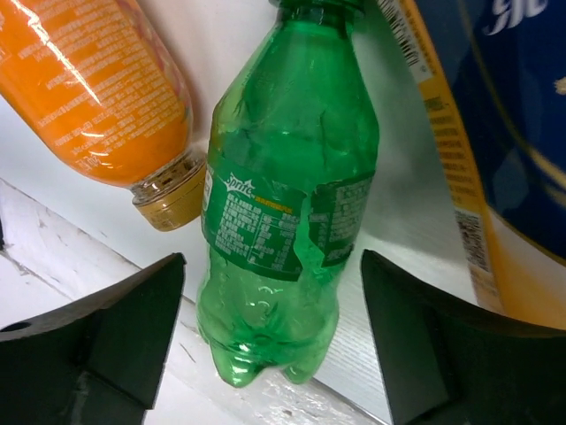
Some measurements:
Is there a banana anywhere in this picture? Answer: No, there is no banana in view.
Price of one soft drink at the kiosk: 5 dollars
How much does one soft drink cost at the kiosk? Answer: One soft drink costs 5 dollars at the kiosk.
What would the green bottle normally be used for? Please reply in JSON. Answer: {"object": "green bottle", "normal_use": "holding a drink"}
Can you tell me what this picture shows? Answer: A green plastic bottle lies on a pale surface between two dark gripper fingers, with an orange bottle to its left and a blue and yellow package to its right.
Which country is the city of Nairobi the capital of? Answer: Nairobi is the capital of Kenya.
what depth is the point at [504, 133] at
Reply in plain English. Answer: Seen from the camera, the point at [504, 133] lies at a depth of 7.9 centimeters.
